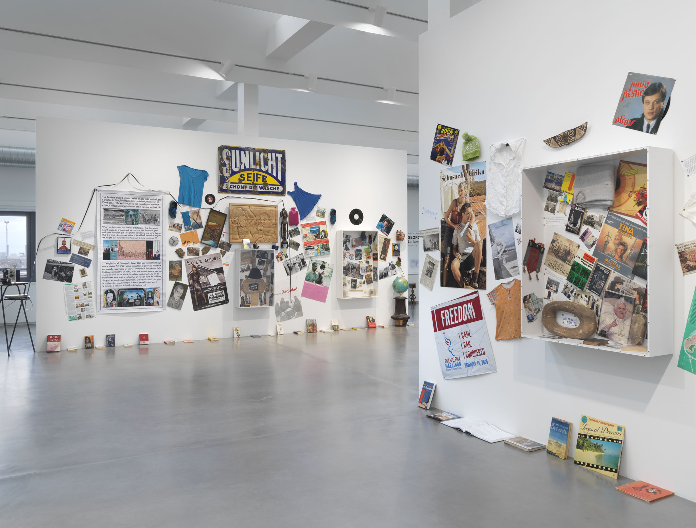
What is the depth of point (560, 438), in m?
3.510
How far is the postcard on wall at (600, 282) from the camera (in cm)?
333.2
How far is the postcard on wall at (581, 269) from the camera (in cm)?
343.4
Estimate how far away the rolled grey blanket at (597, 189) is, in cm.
331.2
